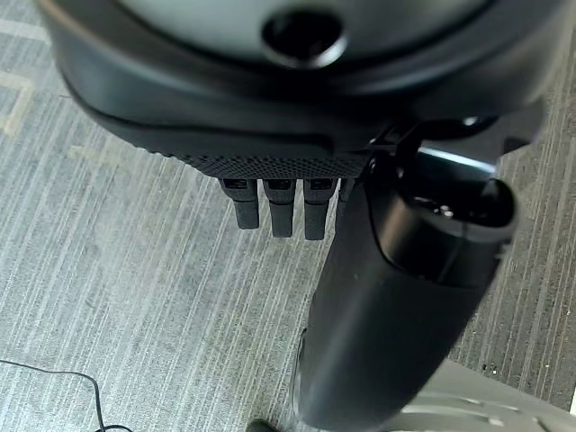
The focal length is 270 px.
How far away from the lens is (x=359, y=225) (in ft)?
0.20

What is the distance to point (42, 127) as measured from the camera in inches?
26.41

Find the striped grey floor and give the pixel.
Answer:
(136, 298)

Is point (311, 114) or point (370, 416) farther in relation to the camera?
point (370, 416)

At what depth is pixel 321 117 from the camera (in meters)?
0.05

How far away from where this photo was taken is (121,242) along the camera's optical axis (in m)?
0.62

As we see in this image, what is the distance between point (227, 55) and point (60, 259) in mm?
790

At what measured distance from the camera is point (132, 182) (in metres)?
0.63

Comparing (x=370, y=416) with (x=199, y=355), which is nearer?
(x=370, y=416)

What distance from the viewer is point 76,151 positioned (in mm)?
654

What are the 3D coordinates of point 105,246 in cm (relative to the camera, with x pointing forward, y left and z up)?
(61.7, 43.9, -4.0)

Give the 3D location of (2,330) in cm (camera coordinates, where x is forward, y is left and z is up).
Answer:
(60.5, 67.5, -23.1)

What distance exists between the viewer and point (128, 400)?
569mm

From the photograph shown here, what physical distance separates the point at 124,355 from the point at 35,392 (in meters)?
0.22

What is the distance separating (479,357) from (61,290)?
2.912 feet

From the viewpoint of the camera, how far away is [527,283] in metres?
0.54

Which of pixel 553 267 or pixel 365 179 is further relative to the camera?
pixel 553 267

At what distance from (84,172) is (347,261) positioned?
0.79 meters
